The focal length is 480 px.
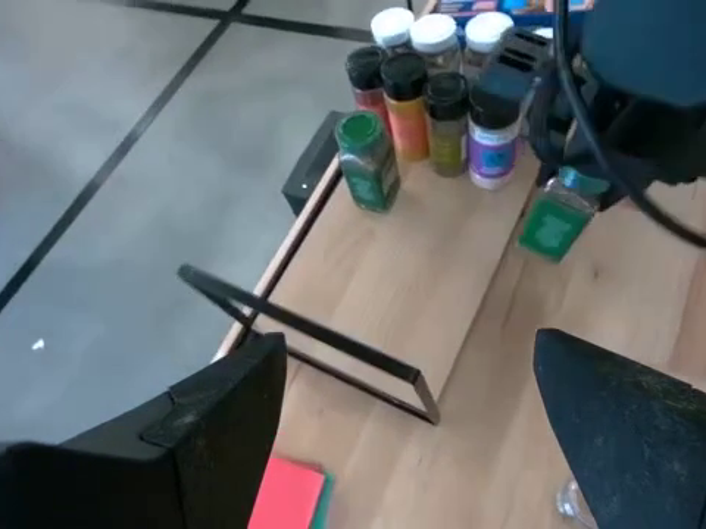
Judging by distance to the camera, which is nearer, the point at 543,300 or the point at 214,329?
the point at 543,300

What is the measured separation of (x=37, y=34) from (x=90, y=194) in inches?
54.61

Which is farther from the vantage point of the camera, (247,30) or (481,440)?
(247,30)

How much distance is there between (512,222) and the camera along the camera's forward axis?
1.550 ft

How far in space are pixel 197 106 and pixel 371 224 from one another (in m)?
1.804

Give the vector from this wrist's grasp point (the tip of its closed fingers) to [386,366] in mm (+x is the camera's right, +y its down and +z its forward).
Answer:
(8, 42, 180)

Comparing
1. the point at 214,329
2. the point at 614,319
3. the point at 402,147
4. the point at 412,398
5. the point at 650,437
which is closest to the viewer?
the point at 650,437

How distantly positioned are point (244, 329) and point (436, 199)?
24.6 centimetres

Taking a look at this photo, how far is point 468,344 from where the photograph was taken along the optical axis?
46.9cm

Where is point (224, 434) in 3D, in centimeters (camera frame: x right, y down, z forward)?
(-1.9, 2.6, 7.2)

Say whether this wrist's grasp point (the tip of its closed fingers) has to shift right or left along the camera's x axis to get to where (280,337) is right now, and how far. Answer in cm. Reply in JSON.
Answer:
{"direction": "left", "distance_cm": 2.8}

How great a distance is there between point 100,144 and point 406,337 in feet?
6.804

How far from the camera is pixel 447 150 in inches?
18.66

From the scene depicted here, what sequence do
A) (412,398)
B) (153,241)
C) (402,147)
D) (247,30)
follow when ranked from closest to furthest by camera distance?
(412,398)
(402,147)
(153,241)
(247,30)

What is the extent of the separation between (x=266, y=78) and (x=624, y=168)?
201.3 cm

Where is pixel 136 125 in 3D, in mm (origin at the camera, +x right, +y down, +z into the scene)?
(-942, -603, 2080)

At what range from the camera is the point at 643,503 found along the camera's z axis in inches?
2.73

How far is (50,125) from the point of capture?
2.214 meters

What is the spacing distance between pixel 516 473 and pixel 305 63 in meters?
1.957

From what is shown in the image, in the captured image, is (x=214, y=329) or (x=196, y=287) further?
(x=214, y=329)

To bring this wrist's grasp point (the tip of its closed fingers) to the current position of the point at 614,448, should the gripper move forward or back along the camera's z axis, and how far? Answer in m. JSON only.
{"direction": "back", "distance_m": 0.033}

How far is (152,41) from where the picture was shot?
236.4cm

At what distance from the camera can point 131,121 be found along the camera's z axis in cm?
209.9

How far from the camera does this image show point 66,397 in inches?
58.97

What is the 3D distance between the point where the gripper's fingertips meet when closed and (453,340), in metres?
0.334

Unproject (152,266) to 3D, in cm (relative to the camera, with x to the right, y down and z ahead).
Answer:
(-70.4, 0.8, 167.9)

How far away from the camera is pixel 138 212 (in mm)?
1821
